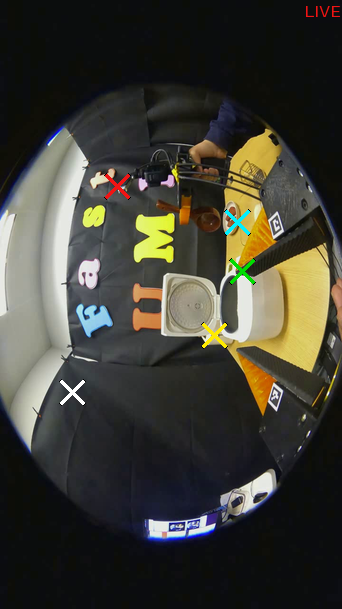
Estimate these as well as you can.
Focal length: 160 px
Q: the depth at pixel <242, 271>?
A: 5.1 inches
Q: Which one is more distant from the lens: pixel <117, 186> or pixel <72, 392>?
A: pixel <117, 186>
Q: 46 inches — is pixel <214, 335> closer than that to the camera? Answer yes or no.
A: yes
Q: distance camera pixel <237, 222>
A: 23.4 inches
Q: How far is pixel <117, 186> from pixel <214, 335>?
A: 47.2 inches
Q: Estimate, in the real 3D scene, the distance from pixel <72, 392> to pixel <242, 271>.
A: 44.7 inches
